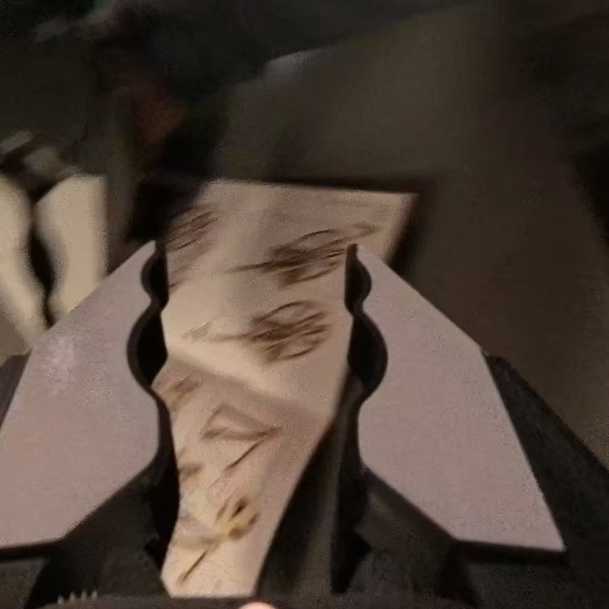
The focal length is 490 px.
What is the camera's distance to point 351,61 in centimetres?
23.9

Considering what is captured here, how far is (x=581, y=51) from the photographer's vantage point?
3.069ft

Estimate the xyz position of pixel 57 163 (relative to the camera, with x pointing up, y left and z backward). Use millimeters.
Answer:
(57, 101, -190)

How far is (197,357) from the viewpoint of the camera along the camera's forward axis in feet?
0.710

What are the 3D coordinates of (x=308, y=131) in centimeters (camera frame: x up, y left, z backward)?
(8.3, 0.0, -23.5)

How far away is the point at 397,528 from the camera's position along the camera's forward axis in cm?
6.9

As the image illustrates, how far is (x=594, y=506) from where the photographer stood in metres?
0.071

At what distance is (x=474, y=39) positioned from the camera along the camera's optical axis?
0.697 feet

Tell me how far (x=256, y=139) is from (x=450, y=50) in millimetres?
96

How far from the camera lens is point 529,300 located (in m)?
0.168

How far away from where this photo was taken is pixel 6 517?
6.2 cm

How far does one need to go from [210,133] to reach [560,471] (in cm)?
24.2

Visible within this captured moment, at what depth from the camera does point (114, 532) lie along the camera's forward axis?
0.063 m

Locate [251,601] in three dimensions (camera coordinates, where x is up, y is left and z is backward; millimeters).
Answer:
(-32, 6, -53)
